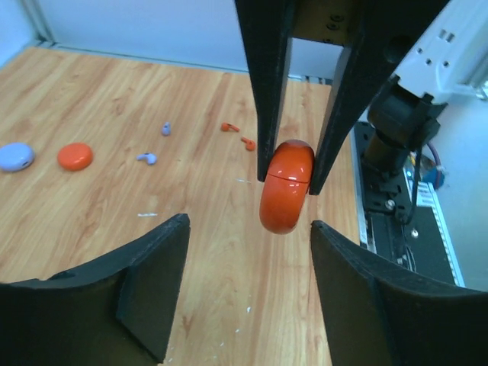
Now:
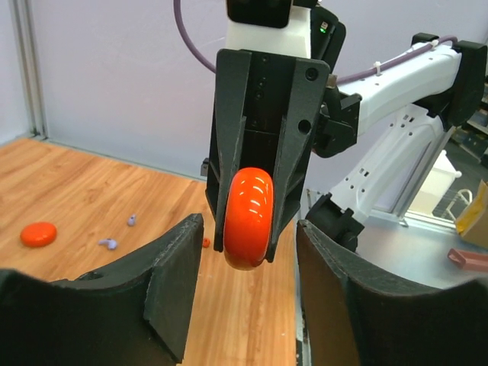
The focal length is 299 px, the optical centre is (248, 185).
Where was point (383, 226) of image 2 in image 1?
[456, 103]
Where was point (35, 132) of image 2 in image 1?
[40, 38]
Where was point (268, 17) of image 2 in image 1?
moved
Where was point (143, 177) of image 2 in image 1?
[169, 76]
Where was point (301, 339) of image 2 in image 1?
[365, 241]
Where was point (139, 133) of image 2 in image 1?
[153, 21]
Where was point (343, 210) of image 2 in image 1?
[419, 96]
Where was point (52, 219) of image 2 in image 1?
[84, 138]
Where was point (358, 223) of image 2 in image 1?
[439, 106]
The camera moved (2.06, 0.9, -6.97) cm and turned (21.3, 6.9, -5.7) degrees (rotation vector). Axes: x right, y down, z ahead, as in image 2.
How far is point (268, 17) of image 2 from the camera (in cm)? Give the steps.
In image 1: it moved, so can't triangulate
Depth by eye ≈ 18.6 cm
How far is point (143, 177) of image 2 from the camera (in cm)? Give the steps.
In image 1: (169, 76)
Lens distortion: small
With the camera's turn undone = (169, 76) rotated by (-21.3, -6.9, 5.7) degrees = (141, 181)
Parallax in y = 181 − 177 = 4 px, too small to triangulate
Depth by eye ≈ 71.3 cm
